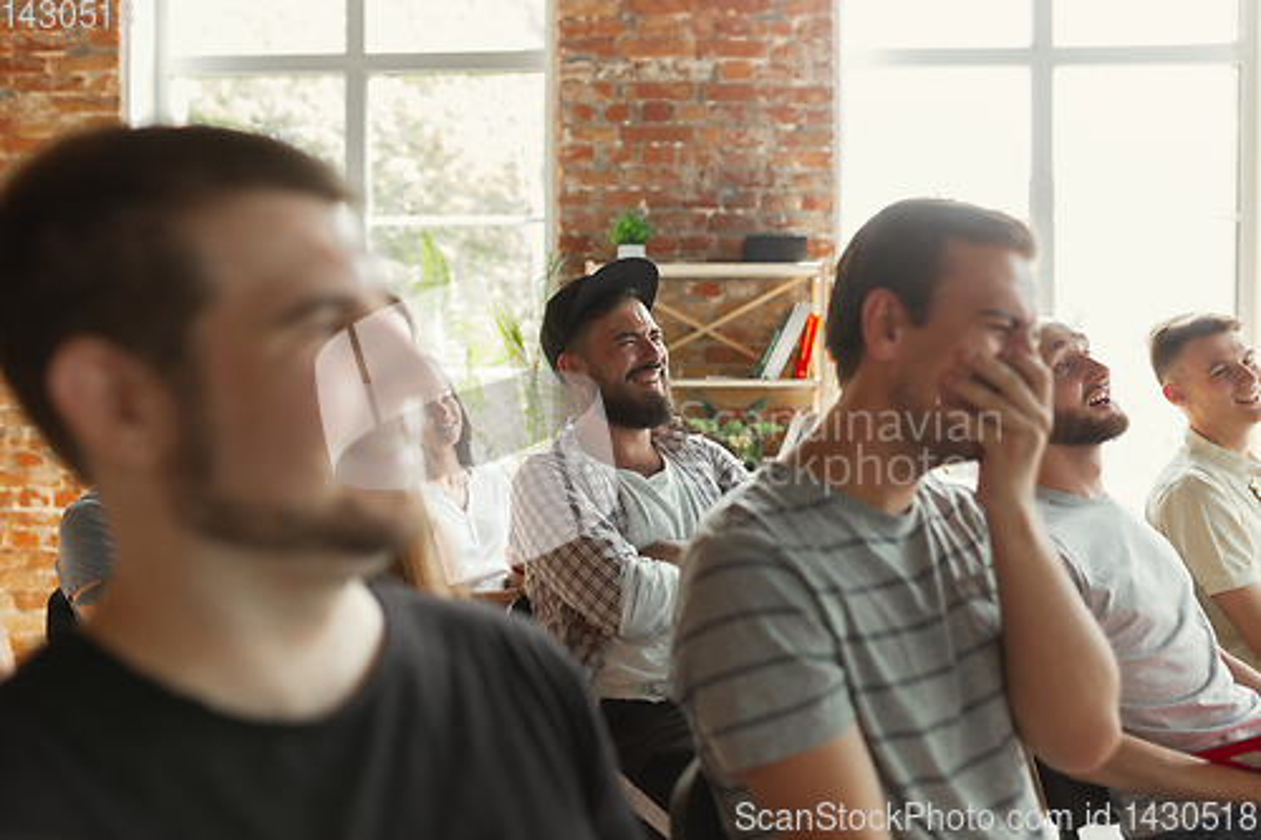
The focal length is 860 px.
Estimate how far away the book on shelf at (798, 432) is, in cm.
373.5
